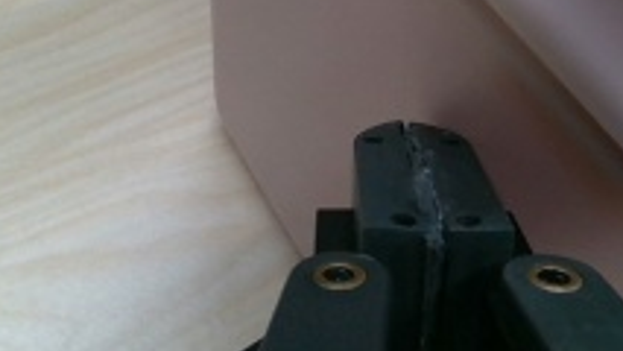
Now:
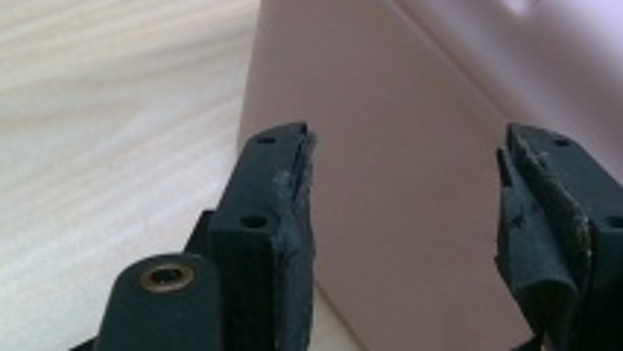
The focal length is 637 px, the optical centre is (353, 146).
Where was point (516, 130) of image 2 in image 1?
moved
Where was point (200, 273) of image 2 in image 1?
on the gripper
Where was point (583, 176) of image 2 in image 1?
on the gripper
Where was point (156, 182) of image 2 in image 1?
hidden
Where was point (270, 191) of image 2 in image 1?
on the gripper
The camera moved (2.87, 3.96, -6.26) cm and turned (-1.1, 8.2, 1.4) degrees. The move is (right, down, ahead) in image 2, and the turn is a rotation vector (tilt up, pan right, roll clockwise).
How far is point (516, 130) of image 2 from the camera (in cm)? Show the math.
Same point in image 1: it moved, so can't triangulate
Depth ≈ 9.6 cm
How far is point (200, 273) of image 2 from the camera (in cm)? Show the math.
Same point in image 1: it moves with the camera, so can't triangulate
Depth ≈ 7.0 cm
